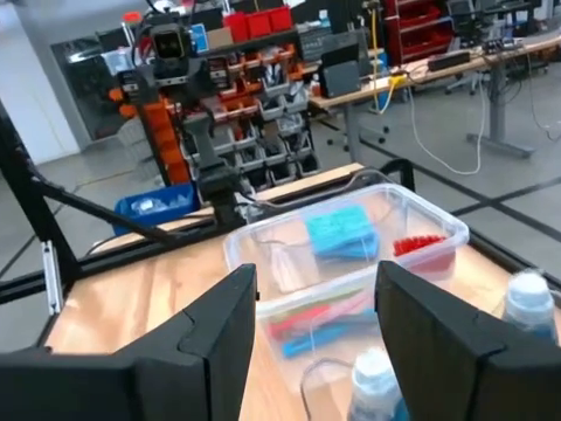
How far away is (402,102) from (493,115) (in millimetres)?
1838

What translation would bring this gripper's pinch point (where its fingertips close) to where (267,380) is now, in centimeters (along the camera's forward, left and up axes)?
(35.3, 2.6, -19.1)

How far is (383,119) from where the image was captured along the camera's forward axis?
4.310 meters

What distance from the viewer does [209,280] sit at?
27.59 inches

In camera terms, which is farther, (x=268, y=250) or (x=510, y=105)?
(x=510, y=105)

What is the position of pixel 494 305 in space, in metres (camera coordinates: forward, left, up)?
(0.490, -0.280, -0.124)

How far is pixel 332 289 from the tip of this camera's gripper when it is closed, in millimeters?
306

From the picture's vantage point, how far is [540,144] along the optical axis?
2824 millimetres

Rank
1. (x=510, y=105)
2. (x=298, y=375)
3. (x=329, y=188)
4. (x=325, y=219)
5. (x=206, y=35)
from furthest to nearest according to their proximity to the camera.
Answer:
(x=510, y=105)
(x=206, y=35)
(x=329, y=188)
(x=325, y=219)
(x=298, y=375)

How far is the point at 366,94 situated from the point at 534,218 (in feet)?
3.856

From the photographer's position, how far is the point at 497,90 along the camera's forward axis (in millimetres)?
2745

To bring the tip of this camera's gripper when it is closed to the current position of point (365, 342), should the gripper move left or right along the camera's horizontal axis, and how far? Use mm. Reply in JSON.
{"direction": "right", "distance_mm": 94}

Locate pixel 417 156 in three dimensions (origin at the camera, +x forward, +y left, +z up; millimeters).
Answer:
(3184, -1157, 457)

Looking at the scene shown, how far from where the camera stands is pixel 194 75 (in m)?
0.603

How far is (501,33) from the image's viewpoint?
2.780 meters

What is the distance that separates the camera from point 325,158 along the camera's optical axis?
347.3 centimetres

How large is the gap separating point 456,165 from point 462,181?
0.966 feet

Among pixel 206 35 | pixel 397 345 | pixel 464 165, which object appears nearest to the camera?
pixel 397 345

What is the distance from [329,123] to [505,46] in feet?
6.595

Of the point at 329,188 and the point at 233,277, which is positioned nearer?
the point at 233,277

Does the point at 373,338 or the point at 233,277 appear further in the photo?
the point at 373,338

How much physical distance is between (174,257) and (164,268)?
0.128 feet

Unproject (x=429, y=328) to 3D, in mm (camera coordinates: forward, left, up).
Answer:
(75, -30, -23)

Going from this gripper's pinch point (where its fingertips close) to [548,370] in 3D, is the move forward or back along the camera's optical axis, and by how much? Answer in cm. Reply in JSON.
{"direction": "back", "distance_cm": 6.3}

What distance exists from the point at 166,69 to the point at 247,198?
36.0 centimetres

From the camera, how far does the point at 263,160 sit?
94.11 inches

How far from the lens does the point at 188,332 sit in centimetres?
6.5
